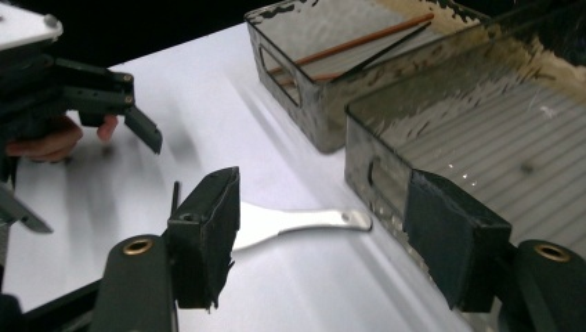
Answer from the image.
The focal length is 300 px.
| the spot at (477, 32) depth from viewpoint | 25.4 cm |
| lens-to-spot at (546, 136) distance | 26.0 cm |
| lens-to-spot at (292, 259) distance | 21.5 cm |
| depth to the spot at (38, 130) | 24.6 cm |
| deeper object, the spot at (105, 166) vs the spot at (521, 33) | the spot at (105, 166) |
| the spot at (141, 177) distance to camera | 28.3 cm |
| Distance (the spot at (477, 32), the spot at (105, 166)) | 36.5 cm |
